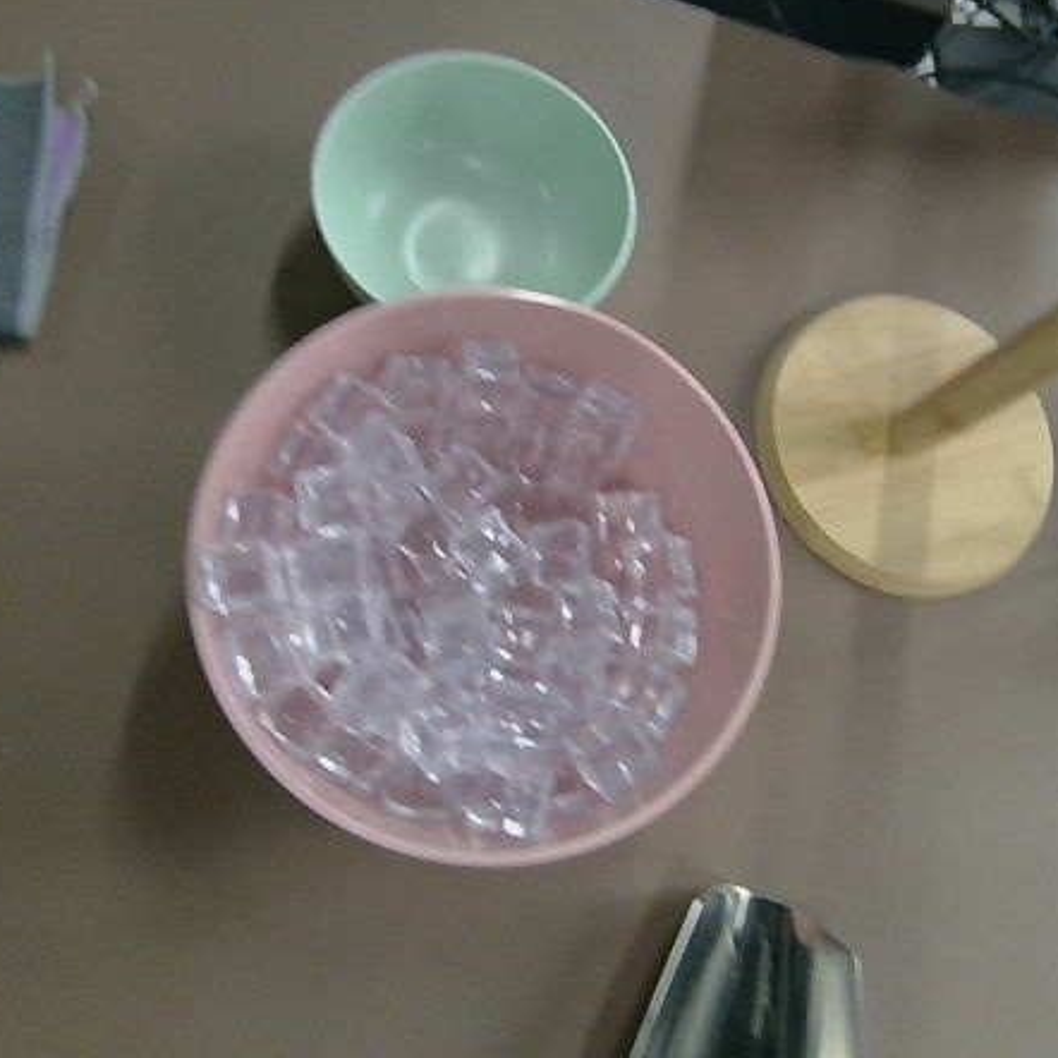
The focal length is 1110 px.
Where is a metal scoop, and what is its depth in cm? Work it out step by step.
Position in the image: (759, 984)
Edge pixels: (664, 971), (860, 971)
Size in the image = 860 − 664 = 196 px
Actual size ≈ 8.3 cm
Depth = focal length × actual size / size in the image = 1110 × 8.3 / 196 = 47.0 cm
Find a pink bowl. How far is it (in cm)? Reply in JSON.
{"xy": [690, 458], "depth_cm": 42.8}
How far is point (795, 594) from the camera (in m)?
0.52
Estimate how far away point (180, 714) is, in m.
0.43
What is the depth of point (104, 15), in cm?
53.4
